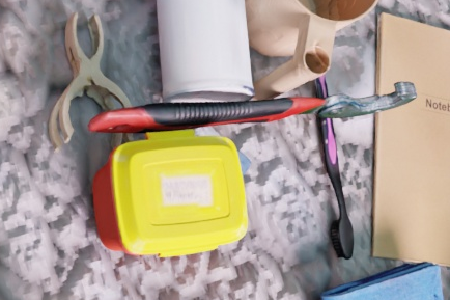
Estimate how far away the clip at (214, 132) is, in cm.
70.4
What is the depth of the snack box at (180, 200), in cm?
64.3
